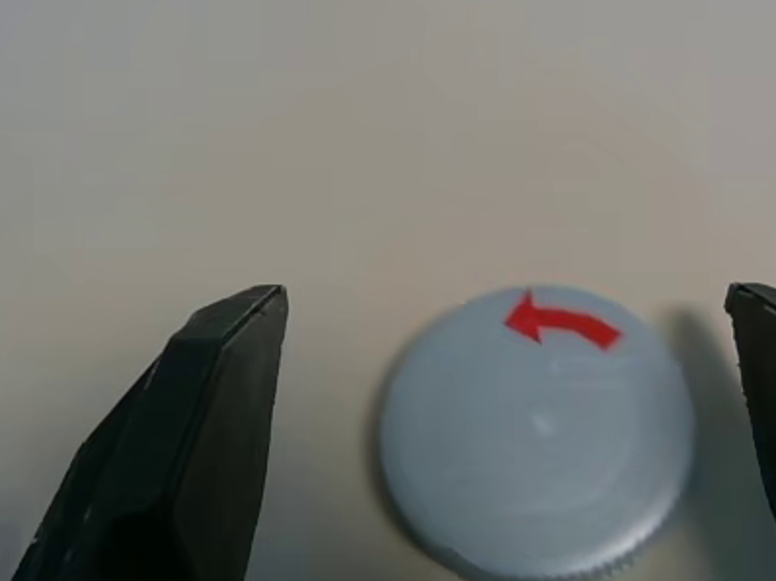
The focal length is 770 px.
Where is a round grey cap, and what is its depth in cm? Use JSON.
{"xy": [537, 433], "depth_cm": 12.5}
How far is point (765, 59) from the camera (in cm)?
16.2
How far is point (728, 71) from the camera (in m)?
0.162
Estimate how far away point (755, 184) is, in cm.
14.6
